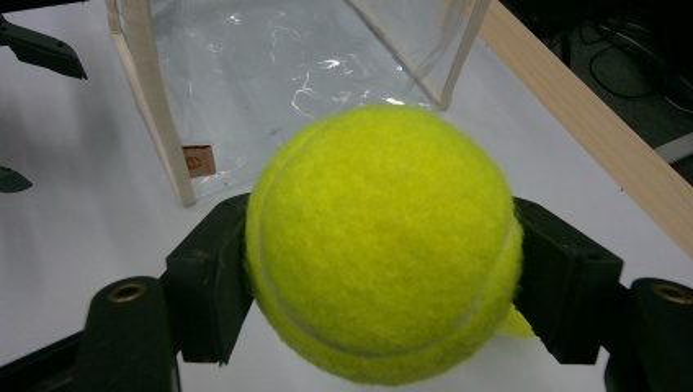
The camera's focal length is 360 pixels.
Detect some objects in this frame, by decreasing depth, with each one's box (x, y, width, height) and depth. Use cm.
1. black cable: [610, 31, 55, 38], 149.1 cm
2. black cable: [662, 75, 31, 39], 136.0 cm
3. clear plastic bag: [108, 0, 379, 198], 33.0 cm
4. yellow object: [499, 305, 37, 33], 20.6 cm

